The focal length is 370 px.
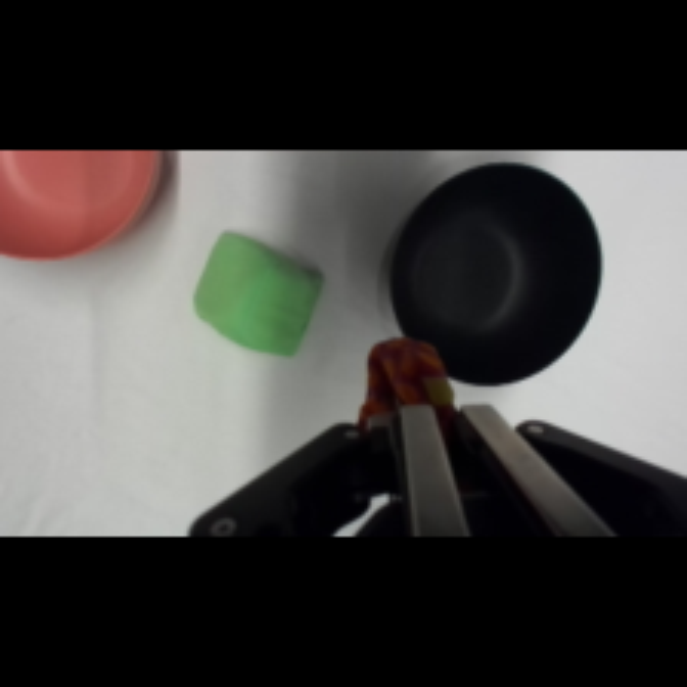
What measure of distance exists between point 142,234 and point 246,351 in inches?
5.30

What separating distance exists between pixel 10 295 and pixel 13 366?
0.063 m

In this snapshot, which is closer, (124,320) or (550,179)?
(550,179)

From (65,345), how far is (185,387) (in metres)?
0.109

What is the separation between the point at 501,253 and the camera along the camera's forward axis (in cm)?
35.2

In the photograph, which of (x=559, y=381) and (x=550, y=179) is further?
(x=559, y=381)

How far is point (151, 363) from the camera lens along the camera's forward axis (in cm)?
34.5

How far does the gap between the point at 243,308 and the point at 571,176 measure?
325mm

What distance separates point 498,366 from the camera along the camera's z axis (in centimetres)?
33.1

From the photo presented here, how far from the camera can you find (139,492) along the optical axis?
1.207ft

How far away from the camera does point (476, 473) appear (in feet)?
0.343

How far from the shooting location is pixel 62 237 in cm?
29.5

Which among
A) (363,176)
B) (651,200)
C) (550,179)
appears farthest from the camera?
(651,200)

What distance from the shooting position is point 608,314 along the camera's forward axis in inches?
14.92

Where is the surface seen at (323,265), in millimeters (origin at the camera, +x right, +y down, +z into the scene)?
(-20, -77, 342)

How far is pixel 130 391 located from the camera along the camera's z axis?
1.141 ft

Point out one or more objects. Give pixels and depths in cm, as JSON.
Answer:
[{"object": "black bowl", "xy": [495, 268], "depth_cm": 35.4}, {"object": "green block", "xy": [256, 292], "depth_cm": 29.9}]

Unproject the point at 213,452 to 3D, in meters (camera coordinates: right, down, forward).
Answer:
(-0.130, 0.104, 0.368)
